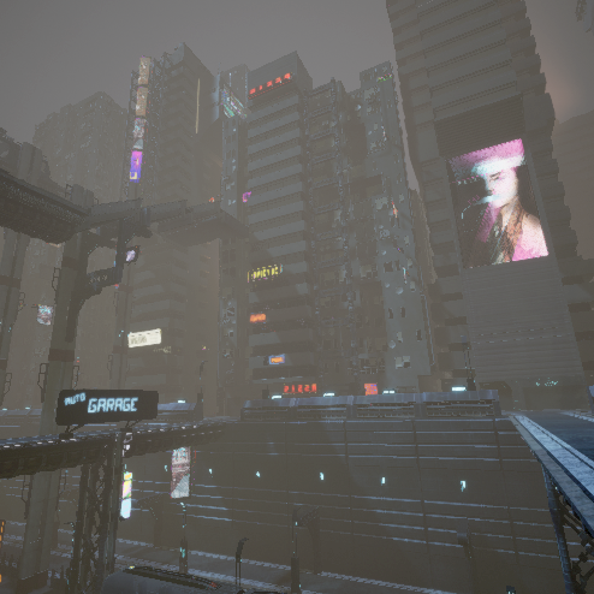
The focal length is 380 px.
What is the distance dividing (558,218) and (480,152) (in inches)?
923

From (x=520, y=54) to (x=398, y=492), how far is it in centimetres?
5465

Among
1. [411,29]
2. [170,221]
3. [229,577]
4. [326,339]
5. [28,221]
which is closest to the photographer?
[28,221]

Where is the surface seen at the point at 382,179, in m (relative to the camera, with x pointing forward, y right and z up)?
(51.49, 11.53, 15.83)

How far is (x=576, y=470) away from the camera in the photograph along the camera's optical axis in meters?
8.58

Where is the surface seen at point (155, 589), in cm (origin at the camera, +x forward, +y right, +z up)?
(2802, -1018, -2102)

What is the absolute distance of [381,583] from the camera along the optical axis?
30318mm

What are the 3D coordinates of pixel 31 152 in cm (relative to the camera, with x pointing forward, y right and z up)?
(4649, -3251, 1782)

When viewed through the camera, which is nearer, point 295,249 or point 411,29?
point 295,249

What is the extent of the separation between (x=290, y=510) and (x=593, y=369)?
33.1 meters

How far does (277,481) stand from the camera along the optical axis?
3637 centimetres

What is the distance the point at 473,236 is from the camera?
204 ft

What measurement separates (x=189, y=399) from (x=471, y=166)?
196 ft

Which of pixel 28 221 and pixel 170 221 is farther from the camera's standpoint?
pixel 170 221

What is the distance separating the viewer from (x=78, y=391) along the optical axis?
23710 mm

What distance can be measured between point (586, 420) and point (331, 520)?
69.3ft

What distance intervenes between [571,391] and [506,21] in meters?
48.3

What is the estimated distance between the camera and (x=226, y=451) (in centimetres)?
3941

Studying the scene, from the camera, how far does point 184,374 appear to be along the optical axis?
6369cm

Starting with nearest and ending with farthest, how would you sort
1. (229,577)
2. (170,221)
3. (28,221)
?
(28,221) < (229,577) < (170,221)

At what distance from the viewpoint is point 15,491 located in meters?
52.0

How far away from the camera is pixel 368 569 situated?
103 ft

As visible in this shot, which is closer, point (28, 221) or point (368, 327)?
point (28, 221)
